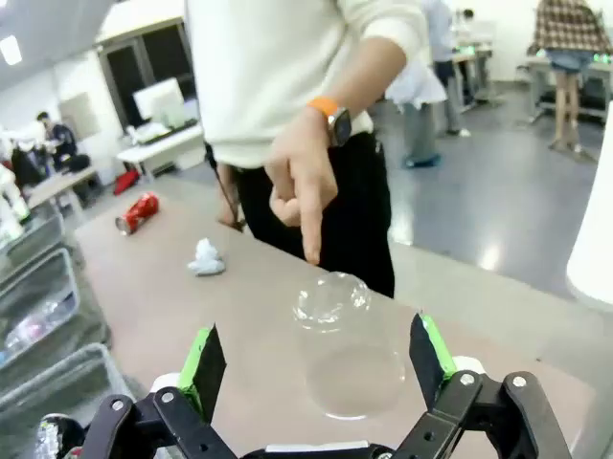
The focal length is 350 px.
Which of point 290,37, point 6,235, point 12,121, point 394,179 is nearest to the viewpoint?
point 290,37

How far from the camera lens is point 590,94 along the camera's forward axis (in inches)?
102.12

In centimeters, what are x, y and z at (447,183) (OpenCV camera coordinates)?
(106.7, -40.3, 243.9)

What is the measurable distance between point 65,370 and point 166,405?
0.33 m

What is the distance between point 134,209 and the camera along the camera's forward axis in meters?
0.79

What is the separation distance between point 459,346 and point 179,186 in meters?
4.20

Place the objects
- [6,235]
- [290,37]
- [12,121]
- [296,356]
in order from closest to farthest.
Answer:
[296,356], [290,37], [6,235], [12,121]

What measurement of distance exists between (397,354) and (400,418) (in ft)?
0.23

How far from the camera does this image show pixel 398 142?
3.41 m

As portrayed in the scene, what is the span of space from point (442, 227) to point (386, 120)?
2.42 metres

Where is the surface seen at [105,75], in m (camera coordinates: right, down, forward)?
(-3.657, -2.999, 5.256)

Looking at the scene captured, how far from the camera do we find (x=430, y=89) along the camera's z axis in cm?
220.5

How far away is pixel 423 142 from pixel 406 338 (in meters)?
2.58

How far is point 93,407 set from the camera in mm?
315

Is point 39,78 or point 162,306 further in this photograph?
point 39,78

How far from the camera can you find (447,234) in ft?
6.31

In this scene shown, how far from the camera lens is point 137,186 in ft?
15.53

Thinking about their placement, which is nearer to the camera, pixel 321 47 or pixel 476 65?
pixel 321 47

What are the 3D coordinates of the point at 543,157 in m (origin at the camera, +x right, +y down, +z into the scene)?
(2.017, -0.675, 2.416)

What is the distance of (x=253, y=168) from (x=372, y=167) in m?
0.21

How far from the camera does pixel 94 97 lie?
522.2cm

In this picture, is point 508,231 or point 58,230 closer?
point 58,230

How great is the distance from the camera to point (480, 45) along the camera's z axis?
3114mm
